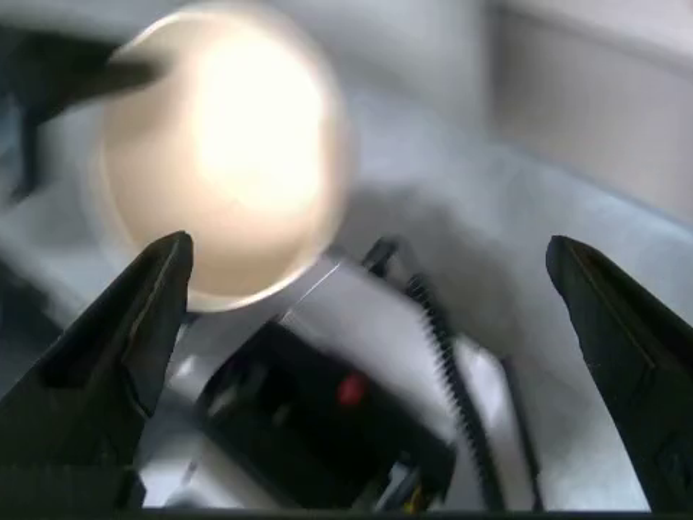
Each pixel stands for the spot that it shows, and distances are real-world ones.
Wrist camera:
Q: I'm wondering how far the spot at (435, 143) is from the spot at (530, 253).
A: 23.1cm
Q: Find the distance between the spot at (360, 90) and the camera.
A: 82.1cm
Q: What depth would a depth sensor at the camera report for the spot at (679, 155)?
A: 55.0cm
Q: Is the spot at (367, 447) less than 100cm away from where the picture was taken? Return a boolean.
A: true
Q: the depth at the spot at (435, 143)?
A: 77.5cm
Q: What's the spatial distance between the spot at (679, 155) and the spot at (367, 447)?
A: 49.0cm
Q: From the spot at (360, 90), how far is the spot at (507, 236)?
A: 35.3cm
